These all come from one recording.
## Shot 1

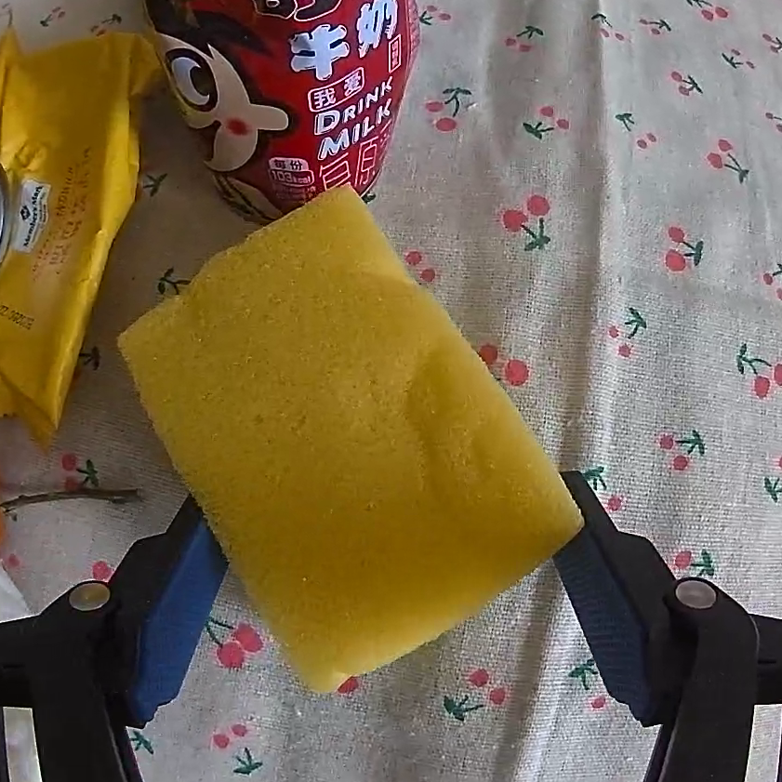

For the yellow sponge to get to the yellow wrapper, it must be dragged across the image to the left.
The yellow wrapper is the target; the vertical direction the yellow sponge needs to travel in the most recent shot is up.
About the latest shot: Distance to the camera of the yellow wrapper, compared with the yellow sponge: farther.
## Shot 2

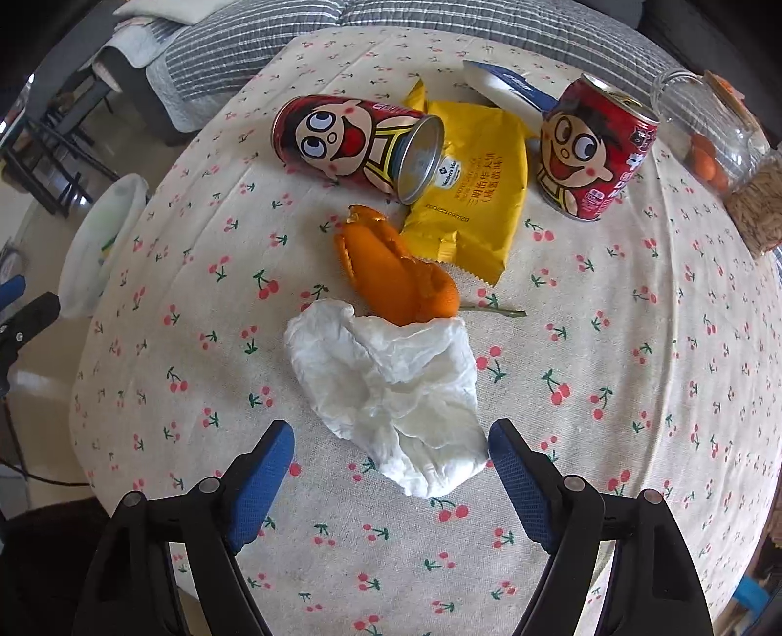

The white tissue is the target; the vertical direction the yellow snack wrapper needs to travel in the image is down.
